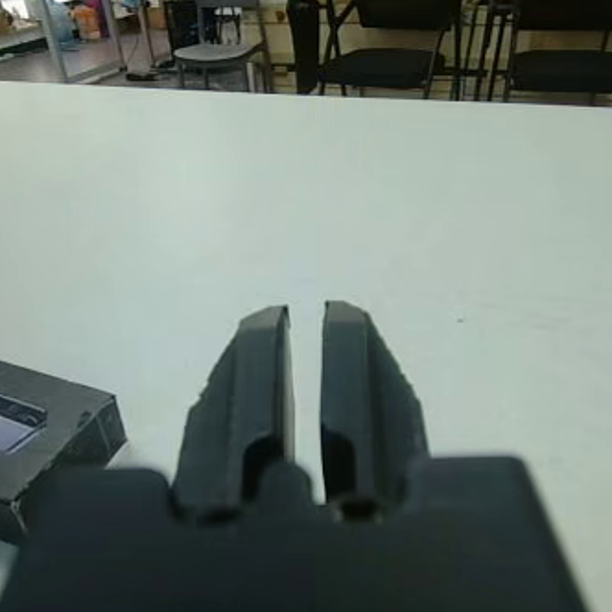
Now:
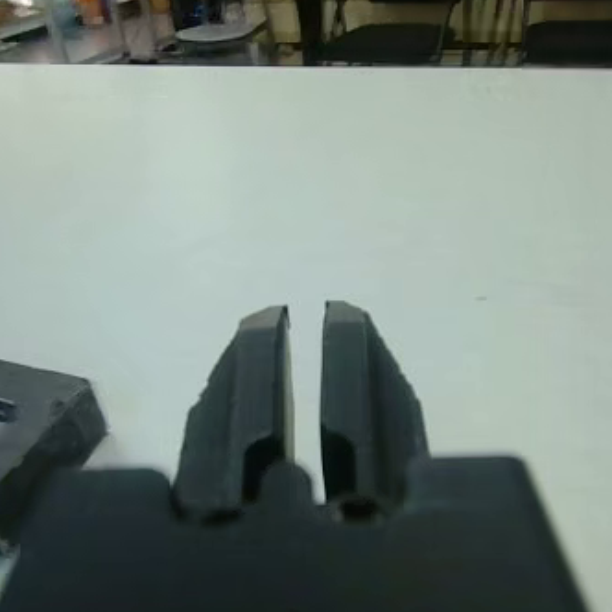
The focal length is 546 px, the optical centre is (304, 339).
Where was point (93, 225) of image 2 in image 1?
[103, 243]
